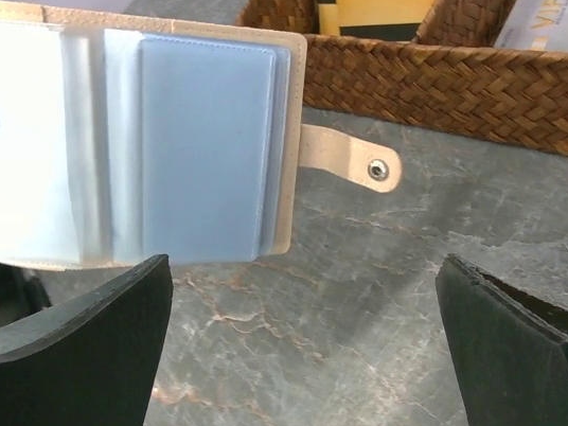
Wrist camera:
- Which is nearer to the camera, would you say: pixel <134, 408> or pixel <453, 72>?
- The nearer one is pixel <134, 408>.
- How far off is pixel <391, 90> from whoever took this picture?
- Estimated at 11.1 inches.
- Of pixel <320, 350> and pixel <116, 423>, which is a longer way from the camera?
- Pixel <320, 350>.
- What is the distance between the camera and pixel <549, 217>?
- It's roughly 9.4 inches from the lens.
- Along the viewing direction, how far away is pixel <120, 180>?
- Pixel <120, 180> sits about 7.4 inches away.
- What's the distance between pixel <391, 90> and pixel <453, 72>?
- Close to 2.1 inches.
